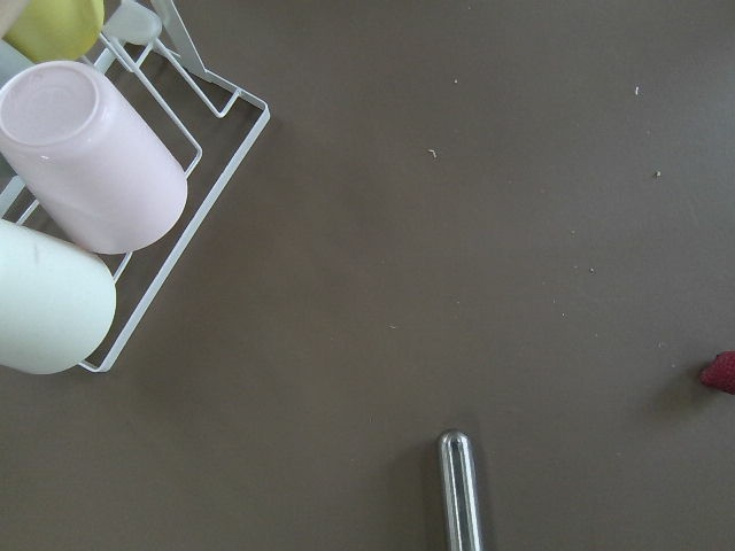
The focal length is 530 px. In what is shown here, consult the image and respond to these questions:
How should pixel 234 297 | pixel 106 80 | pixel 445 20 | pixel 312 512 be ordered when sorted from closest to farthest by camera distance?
pixel 106 80 < pixel 312 512 < pixel 234 297 < pixel 445 20

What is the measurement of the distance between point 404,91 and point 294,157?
0.103m

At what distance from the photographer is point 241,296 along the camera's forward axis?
38.9cm

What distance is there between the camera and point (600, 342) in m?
0.393

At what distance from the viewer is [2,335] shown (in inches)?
9.72

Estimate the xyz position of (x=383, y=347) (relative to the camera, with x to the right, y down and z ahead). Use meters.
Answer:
(0.011, 0.050, 0.386)

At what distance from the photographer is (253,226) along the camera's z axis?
39.8cm

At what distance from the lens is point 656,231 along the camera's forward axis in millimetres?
411

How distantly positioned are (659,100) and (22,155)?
0.444 m

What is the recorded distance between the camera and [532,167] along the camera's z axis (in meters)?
0.416

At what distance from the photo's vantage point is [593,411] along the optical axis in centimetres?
38.4

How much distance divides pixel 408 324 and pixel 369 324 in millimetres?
29

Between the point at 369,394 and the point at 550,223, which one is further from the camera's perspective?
the point at 550,223

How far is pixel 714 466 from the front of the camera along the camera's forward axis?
0.380 m

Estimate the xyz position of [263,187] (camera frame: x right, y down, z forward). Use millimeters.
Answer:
(-79, -69, 404)

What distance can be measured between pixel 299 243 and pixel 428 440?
0.170 m

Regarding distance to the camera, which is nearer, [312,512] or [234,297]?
[312,512]

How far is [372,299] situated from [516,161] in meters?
0.156

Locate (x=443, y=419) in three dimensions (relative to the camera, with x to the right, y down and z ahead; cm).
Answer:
(5.4, 10.0, 37.9)

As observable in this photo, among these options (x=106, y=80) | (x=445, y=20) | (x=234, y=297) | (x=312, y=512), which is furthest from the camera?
(x=445, y=20)

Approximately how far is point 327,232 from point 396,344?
9.8 cm

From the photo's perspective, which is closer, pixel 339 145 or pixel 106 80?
pixel 106 80

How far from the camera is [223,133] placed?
0.409m
